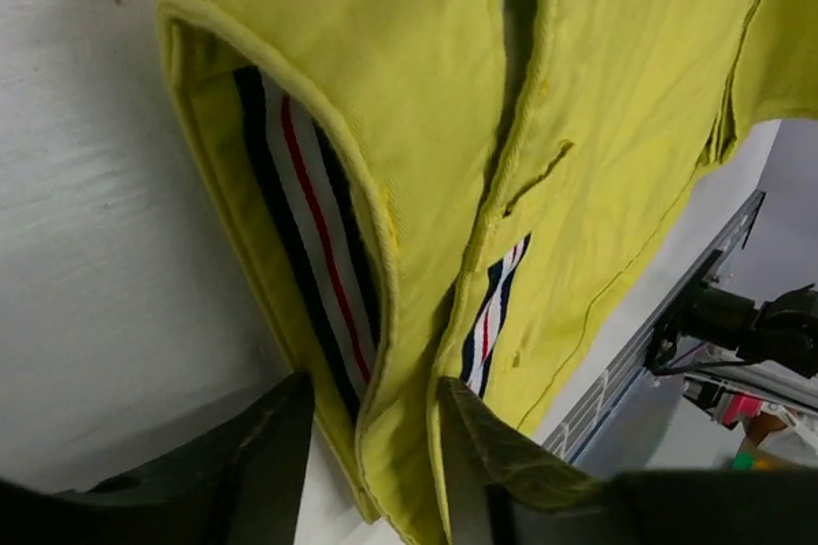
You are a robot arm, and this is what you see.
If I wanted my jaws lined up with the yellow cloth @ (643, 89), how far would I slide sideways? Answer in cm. Around 10.8cm right.
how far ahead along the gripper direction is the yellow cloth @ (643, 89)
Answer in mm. Approx. 135mm.
